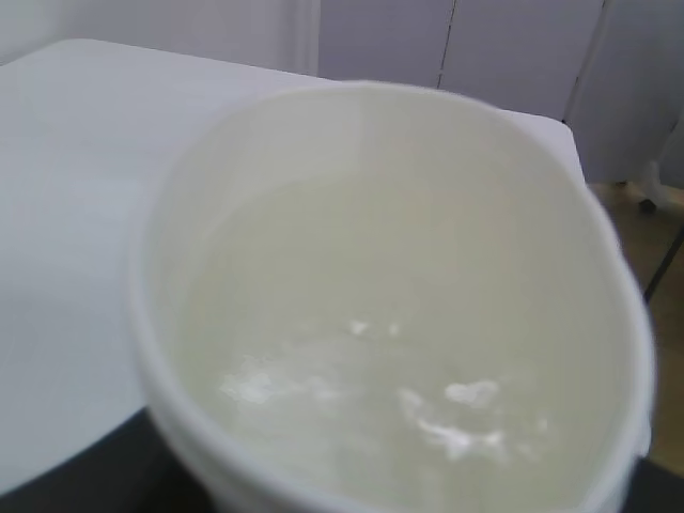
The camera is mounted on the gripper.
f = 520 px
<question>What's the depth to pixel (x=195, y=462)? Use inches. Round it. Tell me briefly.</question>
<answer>About 3 inches.</answer>
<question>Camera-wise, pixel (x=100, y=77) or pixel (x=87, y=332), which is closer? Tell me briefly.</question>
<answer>Should be pixel (x=87, y=332).</answer>
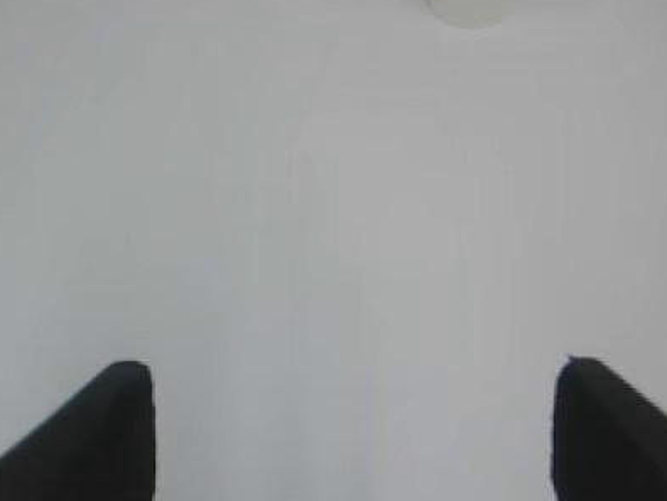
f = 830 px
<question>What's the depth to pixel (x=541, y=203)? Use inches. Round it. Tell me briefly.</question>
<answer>About 17 inches.</answer>
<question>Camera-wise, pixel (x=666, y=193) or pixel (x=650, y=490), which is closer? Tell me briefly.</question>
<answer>Should be pixel (x=650, y=490).</answer>
